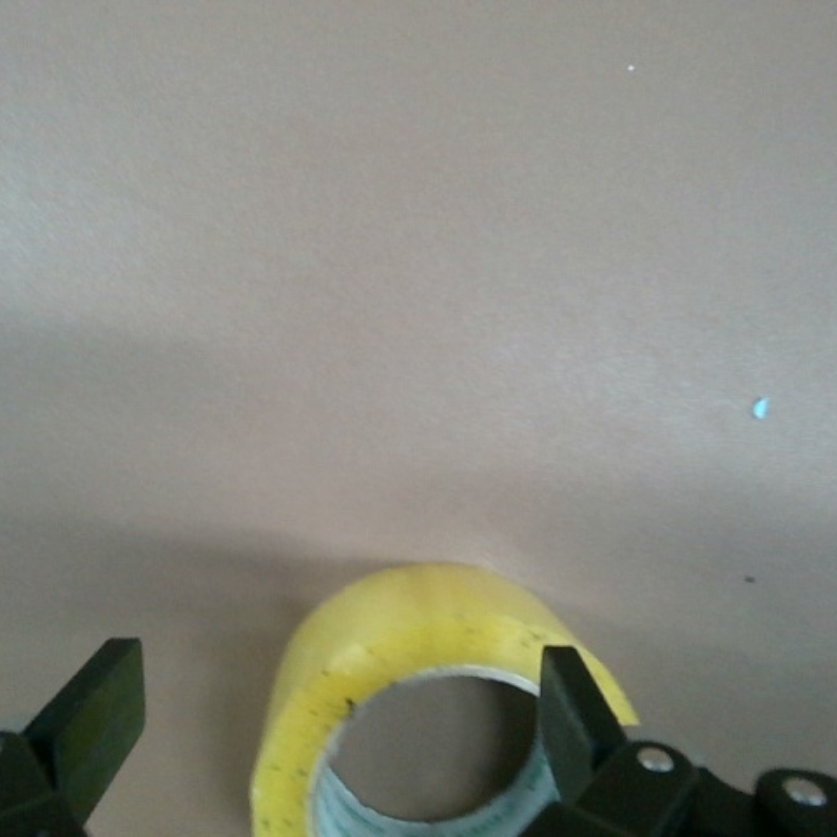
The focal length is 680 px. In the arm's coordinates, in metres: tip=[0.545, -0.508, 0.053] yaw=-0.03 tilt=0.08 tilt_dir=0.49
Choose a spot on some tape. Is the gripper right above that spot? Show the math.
Tape: at (415, 635)
Going straight down, the gripper lands at: (343, 663)
Offset right in the image ≈ 0.020 m
Offset up in the image ≈ 0.008 m
Image right, in the arm's axes = (cos(yaw), sin(yaw)) = (cos(-0.03), sin(-0.03)) = (1.000, -0.030)
Image up, in the arm's axes = (-sin(yaw), cos(yaw)) = (0.030, 1.000)
Move = offset right * image right + offset up * image up = 0.020 * (1.000, -0.030) + 0.008 * (0.030, 1.000) = (0.020, 0.007) m
Target = tip + move = (0.545, -0.508) + (0.020, 0.007) = (0.565, -0.501) m
Length of the move = sqrt(0.020^2 + 0.007^2) = 0.021 m
Lined up (within 0.02 m)? 0.021 >= 0.02, so no
